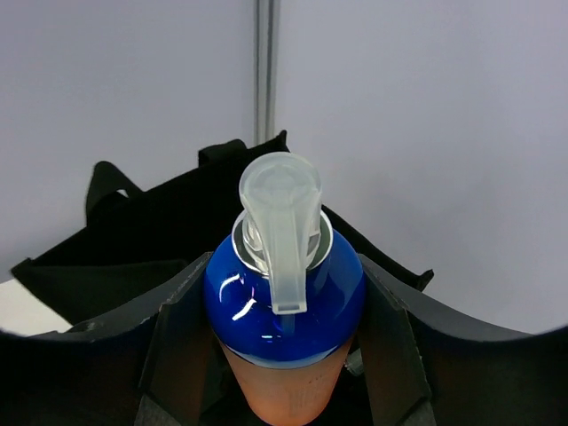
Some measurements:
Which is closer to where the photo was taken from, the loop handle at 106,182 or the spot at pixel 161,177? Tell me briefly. The closer one is the loop handle at 106,182.
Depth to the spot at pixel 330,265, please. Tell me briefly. That's 106 millimetres.
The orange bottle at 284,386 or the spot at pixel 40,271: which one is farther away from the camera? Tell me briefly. The spot at pixel 40,271 is the farther one.
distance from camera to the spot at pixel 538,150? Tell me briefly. Maybe 307 millimetres.
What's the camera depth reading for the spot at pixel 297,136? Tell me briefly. About 633 millimetres from the camera.
